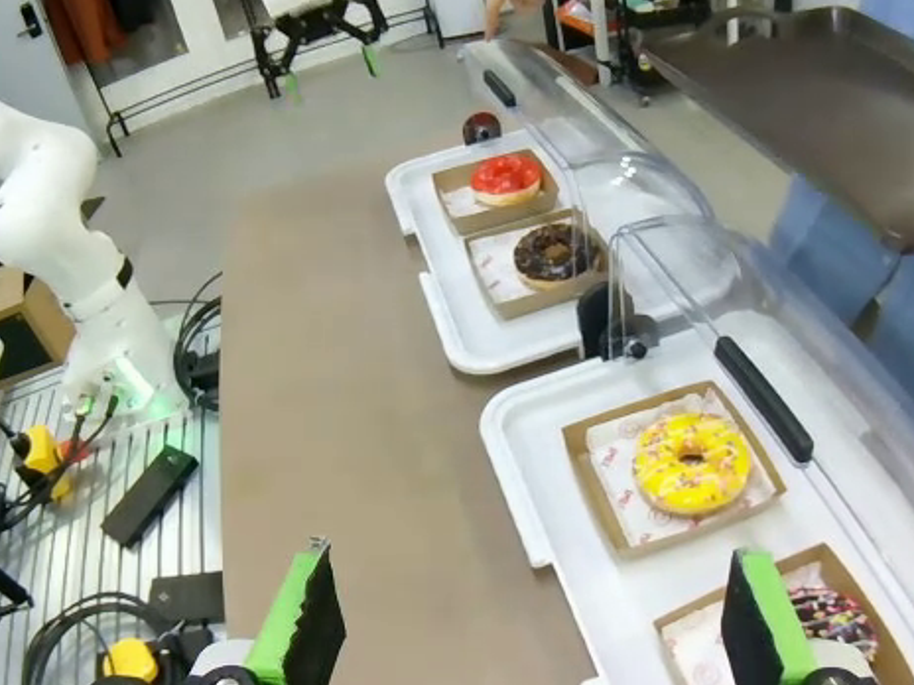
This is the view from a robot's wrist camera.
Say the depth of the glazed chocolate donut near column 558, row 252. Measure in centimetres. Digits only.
76.8

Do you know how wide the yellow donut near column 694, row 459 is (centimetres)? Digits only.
9.3

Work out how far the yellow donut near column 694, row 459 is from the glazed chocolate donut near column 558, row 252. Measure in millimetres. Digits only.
305

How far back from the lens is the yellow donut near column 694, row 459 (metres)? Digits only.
0.551

